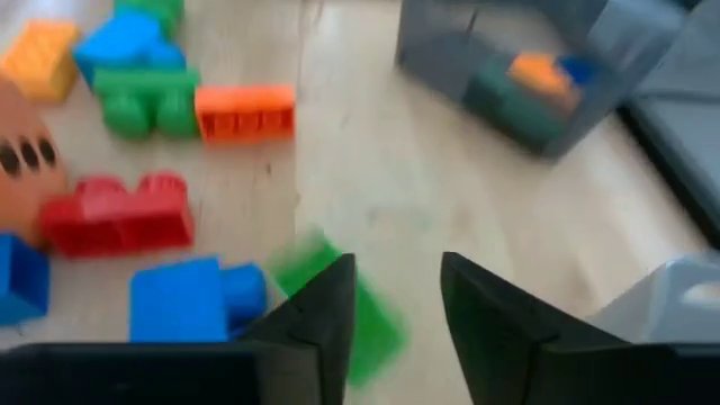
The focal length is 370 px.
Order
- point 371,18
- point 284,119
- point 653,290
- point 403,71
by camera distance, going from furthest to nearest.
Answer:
1. point 371,18
2. point 403,71
3. point 284,119
4. point 653,290

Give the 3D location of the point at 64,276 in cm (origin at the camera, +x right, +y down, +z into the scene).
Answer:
(-15.6, 3.8, 19.0)

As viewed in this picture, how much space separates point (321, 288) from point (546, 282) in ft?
0.66

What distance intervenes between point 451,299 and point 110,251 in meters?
0.19

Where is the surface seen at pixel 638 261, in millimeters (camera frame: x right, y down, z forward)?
(193, 40, 251)

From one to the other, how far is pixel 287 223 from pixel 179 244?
0.204ft

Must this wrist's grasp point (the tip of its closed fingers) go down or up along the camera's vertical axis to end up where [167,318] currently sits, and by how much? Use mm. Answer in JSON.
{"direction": "down", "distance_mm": 31}

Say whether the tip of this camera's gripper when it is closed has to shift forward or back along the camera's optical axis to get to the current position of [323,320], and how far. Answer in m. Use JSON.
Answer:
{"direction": "back", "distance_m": 0.044}

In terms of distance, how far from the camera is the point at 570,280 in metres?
0.23

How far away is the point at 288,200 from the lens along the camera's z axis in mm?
239

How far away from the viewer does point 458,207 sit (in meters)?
0.26

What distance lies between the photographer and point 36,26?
0.26m

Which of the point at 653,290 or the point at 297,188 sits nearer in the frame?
the point at 653,290

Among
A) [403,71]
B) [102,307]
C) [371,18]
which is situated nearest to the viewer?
[102,307]

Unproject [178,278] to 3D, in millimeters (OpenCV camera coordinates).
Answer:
(-85, 34, 167)

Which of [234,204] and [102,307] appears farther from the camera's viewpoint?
[234,204]

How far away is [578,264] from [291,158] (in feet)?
0.69

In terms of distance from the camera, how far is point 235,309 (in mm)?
168

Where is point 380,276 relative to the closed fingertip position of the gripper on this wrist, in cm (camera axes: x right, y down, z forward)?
(0.1, 2.5, 10.8)

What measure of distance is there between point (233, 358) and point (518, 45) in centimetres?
44.2

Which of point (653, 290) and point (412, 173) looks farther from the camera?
point (412, 173)

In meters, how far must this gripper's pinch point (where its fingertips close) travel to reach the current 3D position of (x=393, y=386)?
0.10

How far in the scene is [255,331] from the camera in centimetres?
6.1

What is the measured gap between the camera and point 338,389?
0.248ft

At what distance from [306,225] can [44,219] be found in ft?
0.43

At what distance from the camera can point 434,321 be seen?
8.13 inches

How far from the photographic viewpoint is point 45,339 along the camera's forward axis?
17.2 cm
